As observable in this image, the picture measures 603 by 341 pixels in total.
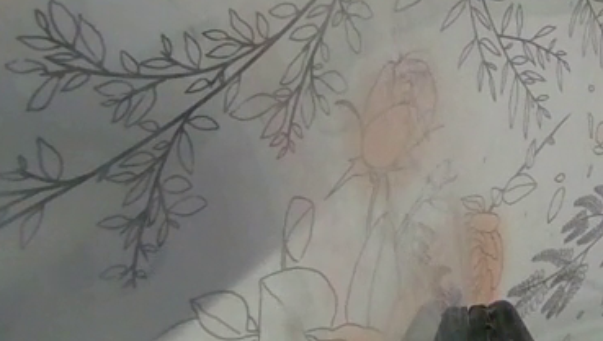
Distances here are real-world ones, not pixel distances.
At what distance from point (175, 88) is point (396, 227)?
0.049 meters

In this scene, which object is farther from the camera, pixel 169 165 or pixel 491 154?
pixel 491 154

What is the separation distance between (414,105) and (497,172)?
0.101ft

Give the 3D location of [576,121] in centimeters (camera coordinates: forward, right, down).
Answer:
(15.5, 6.3, -1.1)

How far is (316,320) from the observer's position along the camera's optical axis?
0.385ft

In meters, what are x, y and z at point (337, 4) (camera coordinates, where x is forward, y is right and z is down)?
(0.104, 0.005, -0.025)

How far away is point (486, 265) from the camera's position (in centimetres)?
14.5

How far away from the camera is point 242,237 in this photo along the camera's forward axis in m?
0.105

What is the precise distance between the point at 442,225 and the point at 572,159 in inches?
1.81

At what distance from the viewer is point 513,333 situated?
78mm

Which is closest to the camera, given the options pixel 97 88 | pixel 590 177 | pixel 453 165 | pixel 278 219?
pixel 97 88

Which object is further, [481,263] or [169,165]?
[481,263]

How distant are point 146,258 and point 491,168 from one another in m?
0.071

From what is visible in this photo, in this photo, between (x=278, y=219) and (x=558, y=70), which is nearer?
(x=278, y=219)

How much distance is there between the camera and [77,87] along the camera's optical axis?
0.085m

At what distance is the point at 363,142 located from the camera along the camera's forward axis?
0.114m

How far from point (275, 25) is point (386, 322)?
2.30 inches

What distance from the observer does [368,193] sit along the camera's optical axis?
0.118m

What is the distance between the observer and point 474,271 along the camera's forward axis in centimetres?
14.2

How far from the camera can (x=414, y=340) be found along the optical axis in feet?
0.439

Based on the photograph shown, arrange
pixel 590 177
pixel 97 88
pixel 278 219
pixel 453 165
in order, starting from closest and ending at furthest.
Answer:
pixel 97 88 → pixel 278 219 → pixel 453 165 → pixel 590 177

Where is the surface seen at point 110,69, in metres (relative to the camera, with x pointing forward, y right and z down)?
(0.087, -0.021, -0.012)

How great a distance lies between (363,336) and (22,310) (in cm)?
5.7
